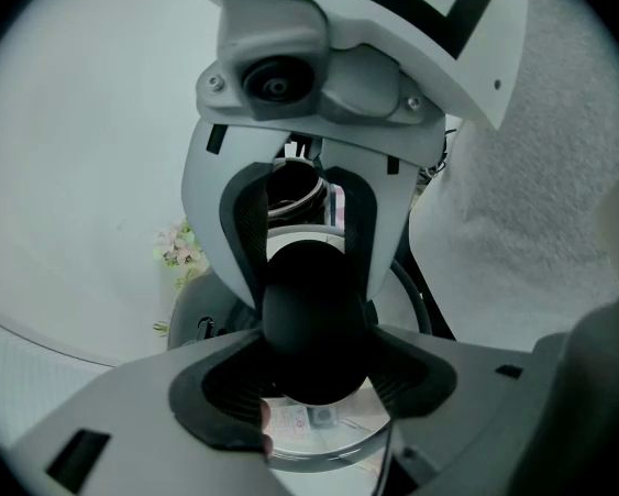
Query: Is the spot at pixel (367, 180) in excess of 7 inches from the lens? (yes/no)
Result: no
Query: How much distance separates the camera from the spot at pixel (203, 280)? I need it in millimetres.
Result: 127 millimetres
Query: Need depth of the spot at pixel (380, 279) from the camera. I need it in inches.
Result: 4.4 inches
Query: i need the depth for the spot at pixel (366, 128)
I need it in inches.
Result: 2.5 inches
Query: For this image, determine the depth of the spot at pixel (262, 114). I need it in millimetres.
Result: 56 millimetres
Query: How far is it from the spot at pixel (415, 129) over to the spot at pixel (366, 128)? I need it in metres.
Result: 0.028 metres
